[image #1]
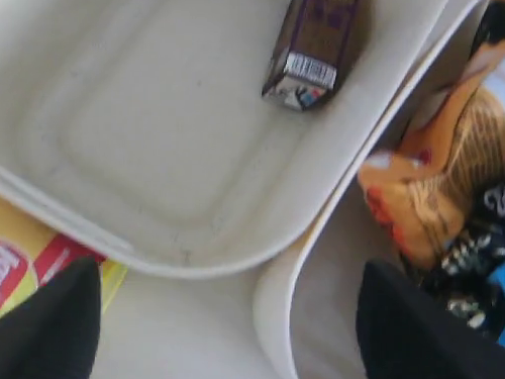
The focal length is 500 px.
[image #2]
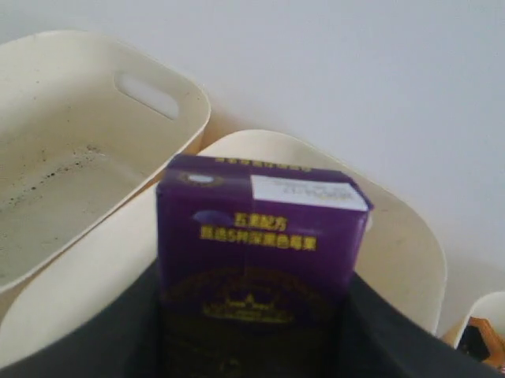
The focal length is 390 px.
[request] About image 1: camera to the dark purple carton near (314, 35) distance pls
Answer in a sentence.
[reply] The camera depth at the dark purple carton near (314, 35) is 11.6in.
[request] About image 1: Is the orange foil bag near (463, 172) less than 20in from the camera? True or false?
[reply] True
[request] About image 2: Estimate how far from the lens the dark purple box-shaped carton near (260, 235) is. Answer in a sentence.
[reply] The distance between the lens and the dark purple box-shaped carton near (260, 235) is 3.0in.
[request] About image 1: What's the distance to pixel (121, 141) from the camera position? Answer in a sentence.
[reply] The distance between the lens and pixel (121, 141) is 12.1in.
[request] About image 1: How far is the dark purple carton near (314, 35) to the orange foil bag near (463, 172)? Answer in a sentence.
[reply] distance from the dark purple carton near (314, 35) to the orange foil bag near (463, 172) is roughly 4.8in
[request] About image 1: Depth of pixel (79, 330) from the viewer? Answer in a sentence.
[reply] Measured from the camera, pixel (79, 330) is 4.2in away.
